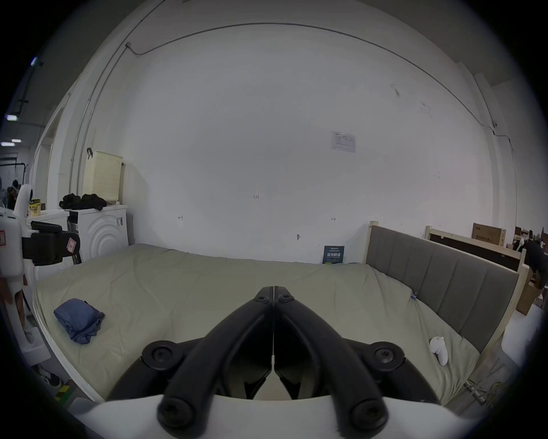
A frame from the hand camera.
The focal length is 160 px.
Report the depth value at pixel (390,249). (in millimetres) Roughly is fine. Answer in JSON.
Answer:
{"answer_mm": 844}
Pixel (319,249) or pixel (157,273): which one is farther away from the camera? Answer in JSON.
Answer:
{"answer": "pixel (319,249)"}
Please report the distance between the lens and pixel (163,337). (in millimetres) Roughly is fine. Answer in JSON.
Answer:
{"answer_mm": 337}
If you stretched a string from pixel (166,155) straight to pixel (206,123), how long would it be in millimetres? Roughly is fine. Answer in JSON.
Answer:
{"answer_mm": 448}
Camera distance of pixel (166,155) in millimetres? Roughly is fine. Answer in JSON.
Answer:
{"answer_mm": 1160}
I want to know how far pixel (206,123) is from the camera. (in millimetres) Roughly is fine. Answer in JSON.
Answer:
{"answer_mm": 1133}
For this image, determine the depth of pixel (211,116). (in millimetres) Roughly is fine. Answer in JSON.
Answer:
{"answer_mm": 1126}
